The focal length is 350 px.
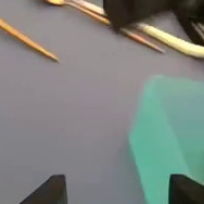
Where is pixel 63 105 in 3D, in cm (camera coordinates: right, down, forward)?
(-3.9, 0.4, 35.6)

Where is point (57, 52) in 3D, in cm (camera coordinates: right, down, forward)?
(-5.2, -5.7, 42.2)

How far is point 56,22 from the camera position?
0.472m

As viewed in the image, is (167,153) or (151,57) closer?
(167,153)

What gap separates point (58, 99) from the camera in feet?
1.185

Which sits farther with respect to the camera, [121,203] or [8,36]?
[8,36]

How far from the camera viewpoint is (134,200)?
11.77 inches

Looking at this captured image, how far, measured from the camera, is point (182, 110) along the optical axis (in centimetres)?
35.9

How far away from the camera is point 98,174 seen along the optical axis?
30.6 centimetres

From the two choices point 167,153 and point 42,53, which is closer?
point 167,153

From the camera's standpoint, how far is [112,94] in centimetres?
39.7

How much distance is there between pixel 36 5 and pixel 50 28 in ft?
0.171

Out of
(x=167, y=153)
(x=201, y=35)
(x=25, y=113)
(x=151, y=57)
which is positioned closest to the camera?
(x=167, y=153)

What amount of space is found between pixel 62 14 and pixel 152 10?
0.355 m

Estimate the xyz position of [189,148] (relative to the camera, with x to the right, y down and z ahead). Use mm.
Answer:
(91, 49, 372)

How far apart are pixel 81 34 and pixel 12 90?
0.160m

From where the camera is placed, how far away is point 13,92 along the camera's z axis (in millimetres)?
344

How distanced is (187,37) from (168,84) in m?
0.267

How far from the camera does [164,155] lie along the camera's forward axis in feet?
0.919

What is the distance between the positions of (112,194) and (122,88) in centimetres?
15.2

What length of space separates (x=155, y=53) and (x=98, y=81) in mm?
131

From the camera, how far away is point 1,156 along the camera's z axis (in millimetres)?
283

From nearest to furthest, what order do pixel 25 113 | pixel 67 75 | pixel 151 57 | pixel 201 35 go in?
pixel 25 113, pixel 67 75, pixel 151 57, pixel 201 35
